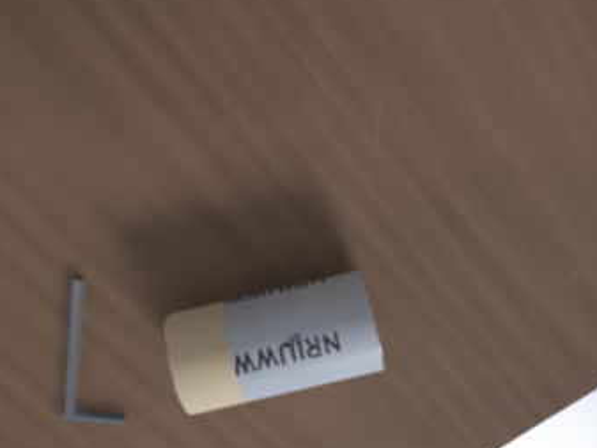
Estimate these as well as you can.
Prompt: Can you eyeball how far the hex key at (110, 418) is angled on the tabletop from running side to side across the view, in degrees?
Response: 79

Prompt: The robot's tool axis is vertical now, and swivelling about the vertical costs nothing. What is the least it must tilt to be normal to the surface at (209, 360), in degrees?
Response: 28

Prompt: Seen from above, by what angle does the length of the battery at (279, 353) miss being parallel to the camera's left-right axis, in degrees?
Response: 13

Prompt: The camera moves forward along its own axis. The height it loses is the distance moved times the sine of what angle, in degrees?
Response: 68

